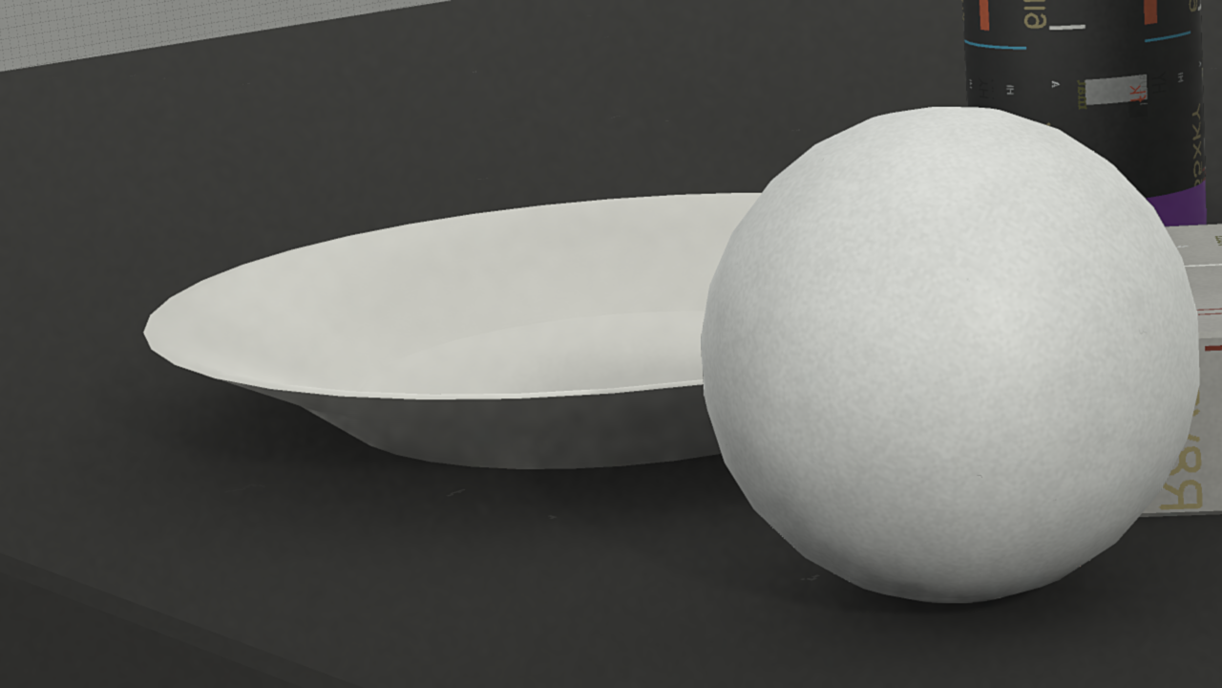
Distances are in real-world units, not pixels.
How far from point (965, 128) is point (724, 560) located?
8.0 cm

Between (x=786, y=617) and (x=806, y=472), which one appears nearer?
(x=806, y=472)

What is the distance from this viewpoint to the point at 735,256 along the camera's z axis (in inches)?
13.53

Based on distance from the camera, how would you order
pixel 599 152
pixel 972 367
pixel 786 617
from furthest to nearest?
pixel 599 152 → pixel 786 617 → pixel 972 367

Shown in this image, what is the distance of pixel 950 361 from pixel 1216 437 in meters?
0.078

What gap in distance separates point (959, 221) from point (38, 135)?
0.624 metres

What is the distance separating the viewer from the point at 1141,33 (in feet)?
1.774

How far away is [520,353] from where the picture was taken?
1.652ft

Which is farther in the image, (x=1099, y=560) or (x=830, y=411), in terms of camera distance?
(x=1099, y=560)

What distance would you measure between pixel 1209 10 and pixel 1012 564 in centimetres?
68.5

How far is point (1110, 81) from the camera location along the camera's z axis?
54.2 cm

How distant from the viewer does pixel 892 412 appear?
32.2 centimetres

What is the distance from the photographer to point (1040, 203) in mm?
327

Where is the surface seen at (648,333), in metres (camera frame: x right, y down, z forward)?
(0.007, -0.002, 0.512)

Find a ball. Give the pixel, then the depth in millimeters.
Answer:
(950,354), 320 millimeters

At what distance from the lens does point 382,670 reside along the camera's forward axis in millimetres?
348

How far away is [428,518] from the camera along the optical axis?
0.415m

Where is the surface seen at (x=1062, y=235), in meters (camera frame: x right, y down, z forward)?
(0.056, -0.013, 0.325)
